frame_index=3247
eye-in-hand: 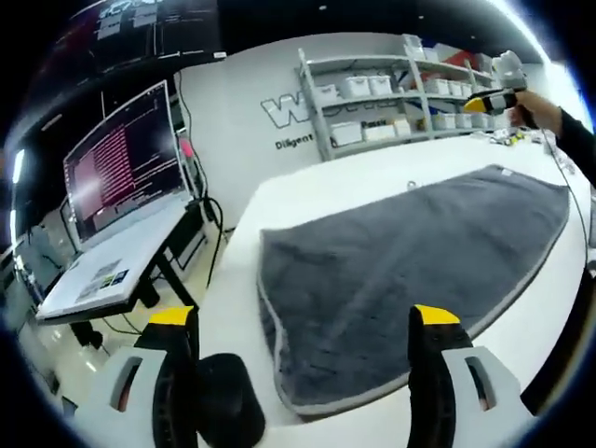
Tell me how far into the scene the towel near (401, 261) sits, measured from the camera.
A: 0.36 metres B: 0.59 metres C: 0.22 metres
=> C
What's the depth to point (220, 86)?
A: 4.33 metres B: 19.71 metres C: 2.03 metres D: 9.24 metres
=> C
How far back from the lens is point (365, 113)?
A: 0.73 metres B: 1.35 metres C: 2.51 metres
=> C
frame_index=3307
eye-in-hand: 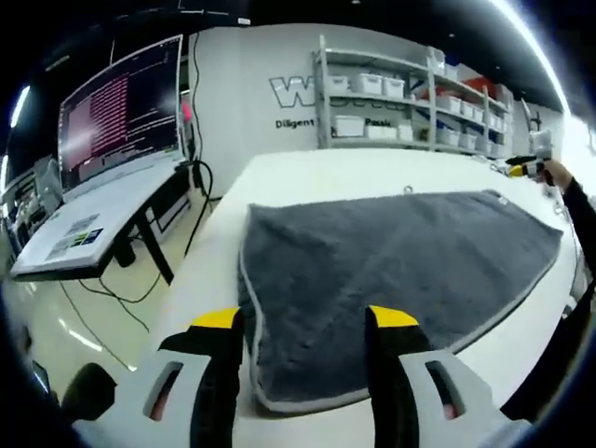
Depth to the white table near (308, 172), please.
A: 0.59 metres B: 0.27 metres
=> A
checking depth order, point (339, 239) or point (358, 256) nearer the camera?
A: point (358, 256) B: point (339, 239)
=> A
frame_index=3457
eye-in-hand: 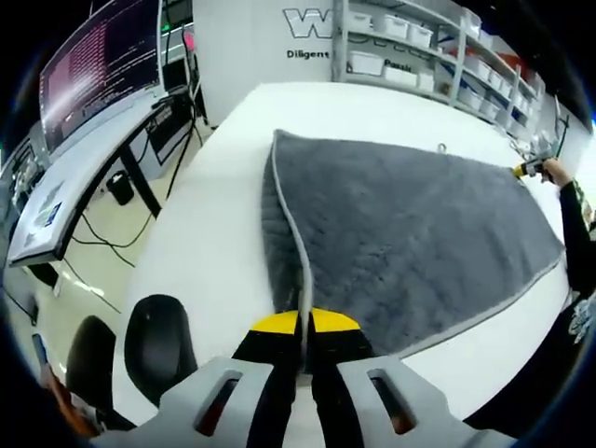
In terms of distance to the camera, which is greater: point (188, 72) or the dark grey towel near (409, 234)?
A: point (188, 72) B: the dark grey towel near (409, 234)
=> A
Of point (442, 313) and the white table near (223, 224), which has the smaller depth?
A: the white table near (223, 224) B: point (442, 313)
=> B
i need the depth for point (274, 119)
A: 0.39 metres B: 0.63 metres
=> A
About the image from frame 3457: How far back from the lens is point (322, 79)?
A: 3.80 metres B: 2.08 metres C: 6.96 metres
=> B
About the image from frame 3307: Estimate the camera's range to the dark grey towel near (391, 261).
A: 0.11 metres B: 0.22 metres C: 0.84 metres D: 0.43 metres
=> B
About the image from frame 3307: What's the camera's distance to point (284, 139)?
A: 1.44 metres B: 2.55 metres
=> B
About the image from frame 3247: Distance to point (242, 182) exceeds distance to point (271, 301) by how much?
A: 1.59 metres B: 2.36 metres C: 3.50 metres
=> B
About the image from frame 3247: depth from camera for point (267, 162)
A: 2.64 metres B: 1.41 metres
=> A
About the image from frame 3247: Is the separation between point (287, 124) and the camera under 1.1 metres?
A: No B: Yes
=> A
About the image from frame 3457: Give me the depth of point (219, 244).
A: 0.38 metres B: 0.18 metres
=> B
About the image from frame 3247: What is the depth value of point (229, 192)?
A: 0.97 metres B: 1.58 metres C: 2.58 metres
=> C
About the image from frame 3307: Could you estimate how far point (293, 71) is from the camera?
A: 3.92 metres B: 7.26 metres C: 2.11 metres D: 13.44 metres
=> C
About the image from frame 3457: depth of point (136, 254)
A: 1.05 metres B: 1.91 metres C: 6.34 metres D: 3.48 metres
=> A
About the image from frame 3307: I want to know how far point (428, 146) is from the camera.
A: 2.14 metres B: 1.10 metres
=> A
